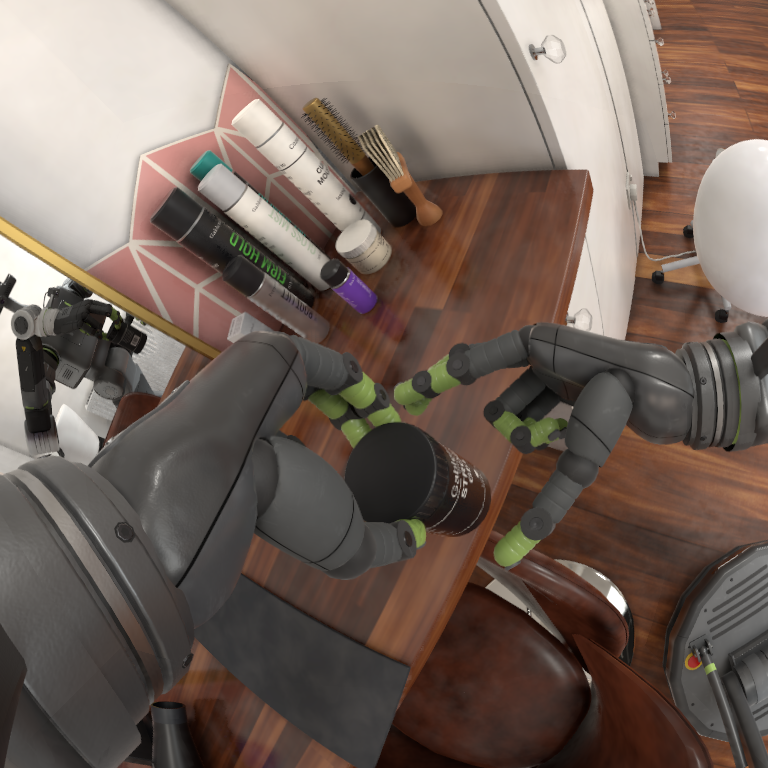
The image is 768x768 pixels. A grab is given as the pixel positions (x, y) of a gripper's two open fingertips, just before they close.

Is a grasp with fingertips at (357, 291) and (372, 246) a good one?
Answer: No

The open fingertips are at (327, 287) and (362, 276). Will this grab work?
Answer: Yes

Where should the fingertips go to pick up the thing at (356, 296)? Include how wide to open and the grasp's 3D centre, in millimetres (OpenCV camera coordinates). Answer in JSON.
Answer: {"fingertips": [[329, 298], [358, 266]], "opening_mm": 55, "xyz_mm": [-52, -132, 488]}

